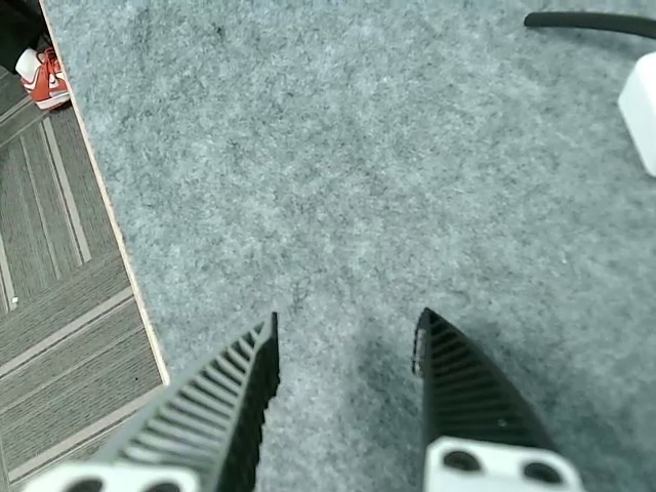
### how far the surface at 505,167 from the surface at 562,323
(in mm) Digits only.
50

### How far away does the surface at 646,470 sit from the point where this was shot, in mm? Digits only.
117

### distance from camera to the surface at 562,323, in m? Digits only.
0.131

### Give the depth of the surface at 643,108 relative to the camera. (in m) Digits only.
0.124

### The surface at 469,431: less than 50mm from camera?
Nope.

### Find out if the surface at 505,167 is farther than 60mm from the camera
Yep.

